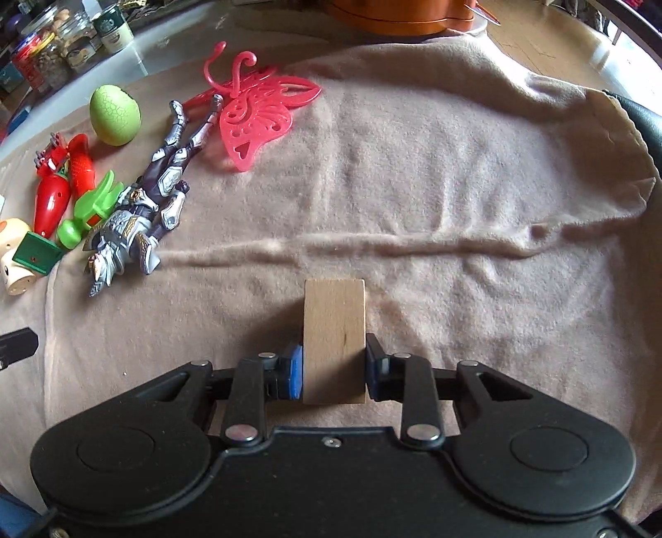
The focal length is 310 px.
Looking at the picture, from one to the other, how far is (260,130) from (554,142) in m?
0.257

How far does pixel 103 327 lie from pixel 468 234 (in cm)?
25.9

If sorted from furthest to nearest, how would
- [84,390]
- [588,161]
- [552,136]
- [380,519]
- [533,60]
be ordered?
[533,60] → [552,136] → [588,161] → [84,390] → [380,519]

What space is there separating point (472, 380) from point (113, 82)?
0.524 meters

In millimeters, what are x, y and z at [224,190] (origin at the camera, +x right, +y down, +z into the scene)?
(-79, -58, 208)

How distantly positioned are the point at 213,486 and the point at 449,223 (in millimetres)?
188

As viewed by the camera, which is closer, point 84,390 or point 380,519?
point 380,519

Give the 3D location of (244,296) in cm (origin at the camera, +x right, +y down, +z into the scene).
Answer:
(-5.4, 1.5, 18.0)

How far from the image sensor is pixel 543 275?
0.174m

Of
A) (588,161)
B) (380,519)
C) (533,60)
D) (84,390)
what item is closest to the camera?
(380,519)

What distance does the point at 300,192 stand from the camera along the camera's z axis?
0.201 meters

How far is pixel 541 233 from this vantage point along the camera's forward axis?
178 millimetres

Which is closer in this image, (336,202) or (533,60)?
(336,202)

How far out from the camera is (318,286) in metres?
0.131

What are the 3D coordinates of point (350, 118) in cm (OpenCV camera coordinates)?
(1.3, -12.1, 22.5)

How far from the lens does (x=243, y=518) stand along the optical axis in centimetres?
3.5

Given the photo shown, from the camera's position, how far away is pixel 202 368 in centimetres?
8.4

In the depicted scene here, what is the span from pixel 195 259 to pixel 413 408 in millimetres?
169

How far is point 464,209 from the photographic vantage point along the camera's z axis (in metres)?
0.193

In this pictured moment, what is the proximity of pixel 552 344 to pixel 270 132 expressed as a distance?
250mm

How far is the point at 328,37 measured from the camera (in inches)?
10.76

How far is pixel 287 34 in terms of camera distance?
292 mm
